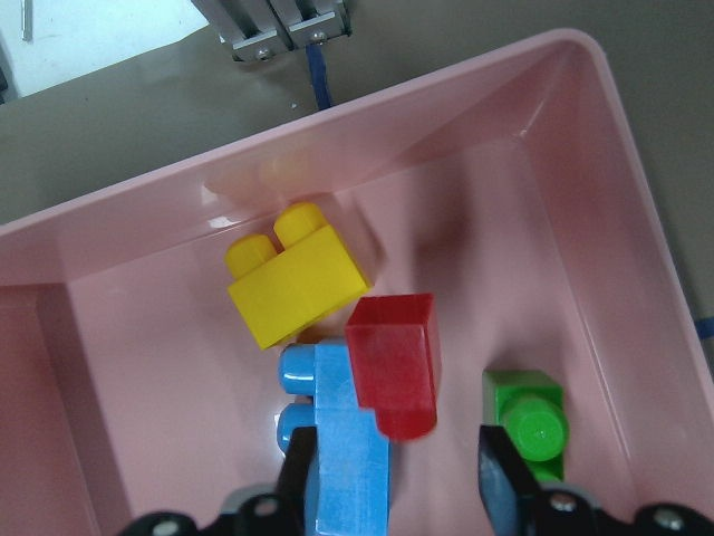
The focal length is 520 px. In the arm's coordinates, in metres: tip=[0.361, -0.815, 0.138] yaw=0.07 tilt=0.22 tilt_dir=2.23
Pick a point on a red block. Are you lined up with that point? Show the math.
Red block: pixel (391, 362)
Going straight down, the gripper lands at: (402, 430)
Gap right in the picture ≈ -0.003 m
Gap up in the picture ≈ 0.026 m
Picture right, in the arm's axes = (cos(yaw), sin(yaw)) = (cos(0.07), sin(0.07)) = (0.998, 0.070)
Picture up, in the arm's axes = (-sin(yaw), cos(yaw)) = (-0.070, 0.998)
Move = gap right × picture right + gap up × picture up = -0.003 × (0.998, 0.070) + 0.026 × (-0.070, 0.998) = (-0.005, 0.026) m
New position = tip + move = (0.361, -0.815) + (-0.005, 0.026) = (0.356, -0.789) m
Distance to move = √((-0.005)² + 0.026²) = 0.026 m
Lined up (within 0.02 m)? 0.026 ≥ 0.02, so no
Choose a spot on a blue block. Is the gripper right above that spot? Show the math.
Blue block: pixel (351, 448)
Going straight down, the gripper lands at: (402, 430)
Gap right in the picture ≈ -0.029 m
Gap up in the picture ≈ -0.024 m
Picture right, in the arm's axes = (cos(yaw), sin(yaw)) = (cos(0.07), sin(0.07)) = (0.998, 0.070)
Picture up, in the arm's axes = (-sin(yaw), cos(yaw)) = (-0.070, 0.998)
Move = gap right × picture right + gap up × picture up = -0.029 × (0.998, 0.070) + (-0.024) × (-0.070, 0.998) = (-0.027, -0.026) m
New position = tip + move = (0.361, -0.815) + (-0.027, -0.026) = (0.334, -0.841) m
Distance to move = √((-0.027)² + (-0.026)²) = 0.037 m
Lined up (within 0.02 m)? 0.037 ≥ 0.02, so no
